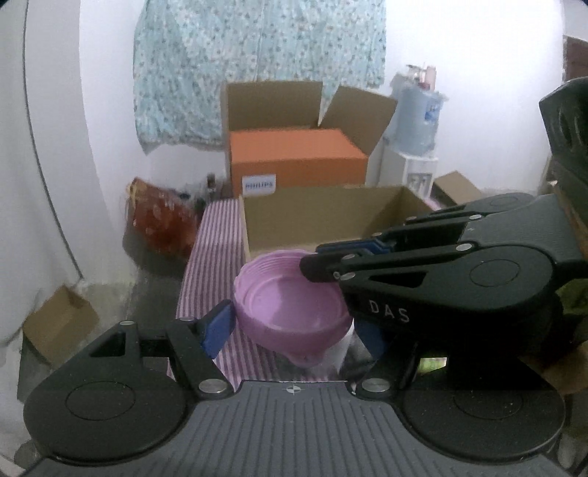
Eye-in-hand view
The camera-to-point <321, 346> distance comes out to 132mm.
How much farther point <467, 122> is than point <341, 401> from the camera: 1554mm.
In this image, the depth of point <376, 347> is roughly 107mm.
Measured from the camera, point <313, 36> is 1146mm away.
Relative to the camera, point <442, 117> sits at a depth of 1562mm.
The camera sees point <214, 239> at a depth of 526mm.
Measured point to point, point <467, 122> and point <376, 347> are 2156mm apart.
